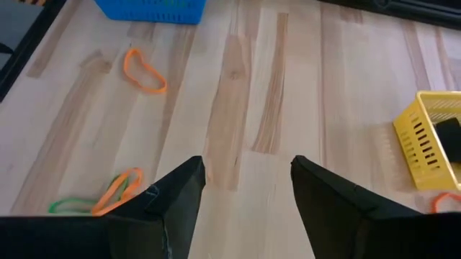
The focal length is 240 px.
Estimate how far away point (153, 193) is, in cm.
6.8
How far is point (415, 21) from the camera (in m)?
0.395
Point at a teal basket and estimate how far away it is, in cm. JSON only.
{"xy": [148, 14], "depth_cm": 31.4}
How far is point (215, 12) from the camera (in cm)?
35.2
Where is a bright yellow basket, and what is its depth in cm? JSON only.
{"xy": [436, 105], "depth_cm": 28.0}
